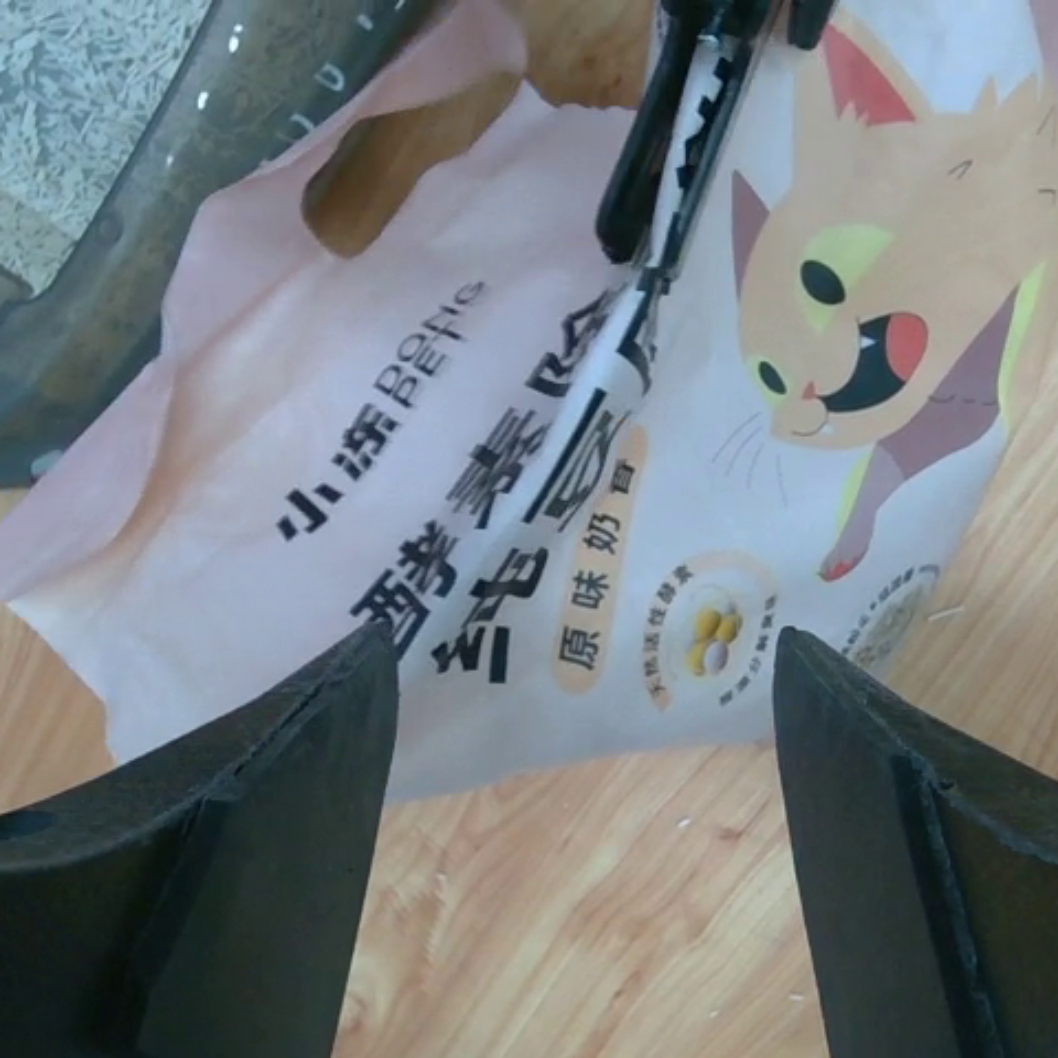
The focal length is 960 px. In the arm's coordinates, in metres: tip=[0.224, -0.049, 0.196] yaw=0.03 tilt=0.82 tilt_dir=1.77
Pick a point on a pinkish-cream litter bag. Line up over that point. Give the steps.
Pinkish-cream litter bag: at (448, 439)
Spot straight below the gripper: (626, 599)
Error right in the picture ≈ -0.034 m
Error up in the picture ≈ 0.032 m
Picture right, in the arm's axes = (cos(yaw), sin(yaw)) = (cos(0.03), sin(0.03)) = (1.000, 0.030)
Picture up, in the arm's axes = (-sin(yaw), cos(yaw)) = (-0.030, 1.000)
Move = error right × picture right + error up × picture up = -0.034 × (1.000, 0.030) + 0.032 × (-0.030, 1.000) = (-0.035, 0.031) m
Goal = tip + move = (0.224, -0.049) + (-0.035, 0.031) = (0.189, -0.018) m
Length of the move = √((-0.035)² + 0.031²) = 0.047 m
Lined up before the move (within 0.02 m)? 0.047 ≥ 0.02, so no
